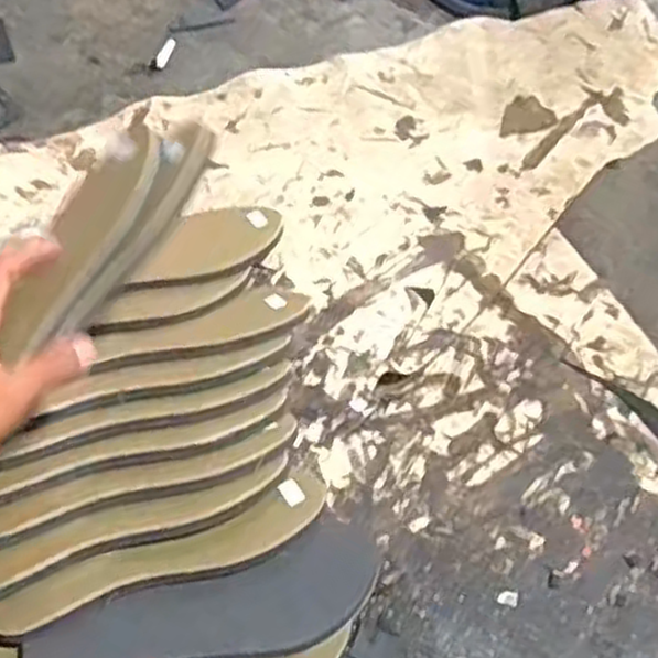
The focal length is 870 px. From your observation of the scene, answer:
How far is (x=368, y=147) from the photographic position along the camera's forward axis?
87.9 cm

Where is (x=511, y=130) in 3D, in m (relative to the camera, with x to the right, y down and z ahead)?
(0.187, -0.203, 0.900)

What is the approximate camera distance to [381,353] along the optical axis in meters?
0.746

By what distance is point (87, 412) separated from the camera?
0.661 metres

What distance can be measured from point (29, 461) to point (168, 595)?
0.477ft

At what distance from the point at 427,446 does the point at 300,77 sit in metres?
0.443

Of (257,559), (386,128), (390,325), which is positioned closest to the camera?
(257,559)

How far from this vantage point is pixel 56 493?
2.062ft

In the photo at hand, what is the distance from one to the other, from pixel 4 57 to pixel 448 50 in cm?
48.0

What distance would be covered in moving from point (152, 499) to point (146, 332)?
14.0 centimetres

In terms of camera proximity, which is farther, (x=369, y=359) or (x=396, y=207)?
(x=396, y=207)

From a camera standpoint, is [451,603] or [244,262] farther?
[244,262]

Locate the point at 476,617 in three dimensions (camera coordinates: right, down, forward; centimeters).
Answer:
(10.8, 21.0, 62.7)

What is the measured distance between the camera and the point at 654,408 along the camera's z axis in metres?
0.726

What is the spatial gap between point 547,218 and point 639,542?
0.321 meters

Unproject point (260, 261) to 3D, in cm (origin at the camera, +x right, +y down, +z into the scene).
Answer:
(-6.2, -6.1, 78.5)

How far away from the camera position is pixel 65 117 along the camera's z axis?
0.905 meters

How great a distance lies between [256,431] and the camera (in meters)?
0.656

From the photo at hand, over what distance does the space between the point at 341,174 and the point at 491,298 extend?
0.647 ft

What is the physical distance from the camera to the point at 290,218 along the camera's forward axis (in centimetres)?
82.7

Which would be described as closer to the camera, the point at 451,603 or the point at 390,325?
the point at 451,603

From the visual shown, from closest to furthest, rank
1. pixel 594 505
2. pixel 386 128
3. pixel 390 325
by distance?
1. pixel 594 505
2. pixel 390 325
3. pixel 386 128

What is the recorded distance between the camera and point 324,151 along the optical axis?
876 mm
